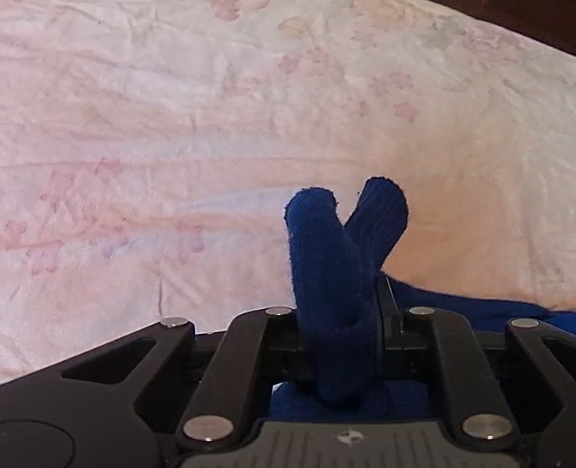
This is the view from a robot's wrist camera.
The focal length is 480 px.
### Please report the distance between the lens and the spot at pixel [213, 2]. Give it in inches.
15.7in, roughly.

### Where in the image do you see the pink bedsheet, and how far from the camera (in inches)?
[101, 69], 12.5in

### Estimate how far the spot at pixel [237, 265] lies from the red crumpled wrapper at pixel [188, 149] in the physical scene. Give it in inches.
I can't see the red crumpled wrapper here.

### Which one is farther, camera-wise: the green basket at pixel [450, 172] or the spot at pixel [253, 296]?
I'd need a view that shows the green basket, and this one doesn't.

